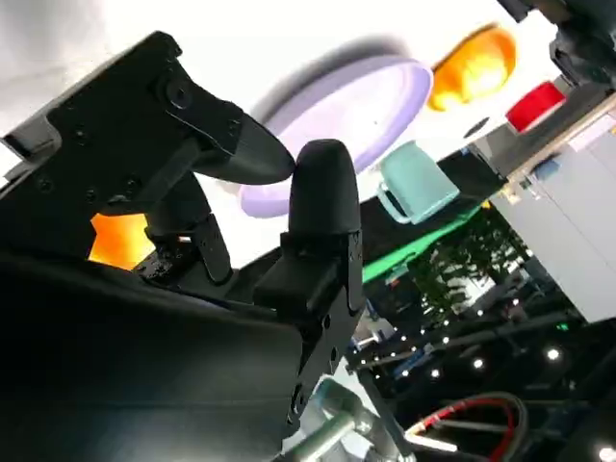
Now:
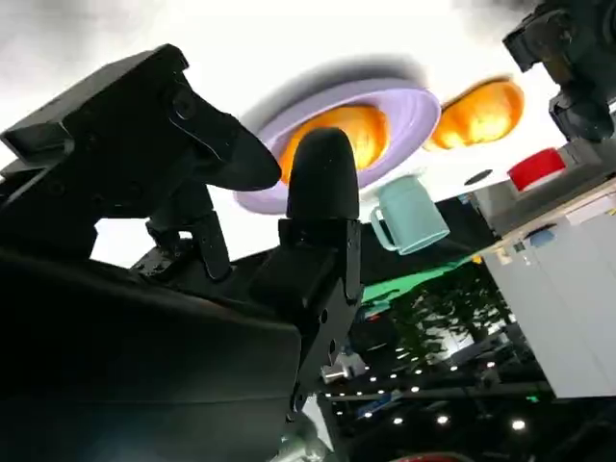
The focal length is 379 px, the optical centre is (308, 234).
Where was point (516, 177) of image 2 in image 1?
[514, 119]
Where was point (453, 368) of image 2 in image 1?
[480, 312]
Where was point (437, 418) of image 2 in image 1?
[473, 363]
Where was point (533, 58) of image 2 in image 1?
[527, 6]
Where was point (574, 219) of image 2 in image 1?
[577, 145]
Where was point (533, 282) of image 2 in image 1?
[545, 215]
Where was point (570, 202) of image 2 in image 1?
[570, 128]
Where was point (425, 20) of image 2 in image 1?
out of view
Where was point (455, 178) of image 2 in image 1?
[454, 134]
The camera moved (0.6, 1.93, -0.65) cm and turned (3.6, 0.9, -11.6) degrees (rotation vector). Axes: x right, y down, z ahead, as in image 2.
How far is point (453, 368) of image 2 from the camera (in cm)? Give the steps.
Same point in image 1: (480, 312)
Lens distortion: small
With the camera's turn undone = (480, 312) rotated by (-3.6, -0.9, 11.6) degrees = (454, 369)
Parallax in x = 454 - 453 = 1 px, too small to triangulate
Depth ≈ 431.9 cm
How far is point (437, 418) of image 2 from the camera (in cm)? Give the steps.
Same point in image 1: (473, 363)
Lens distortion: small
With the camera's turn undone = (473, 363) rotated by (-3.6, -0.9, 11.6) degrees = (438, 420)
Parallax in y = 420 - 418 = 2 px, too small to triangulate
Depth ≈ 436.7 cm
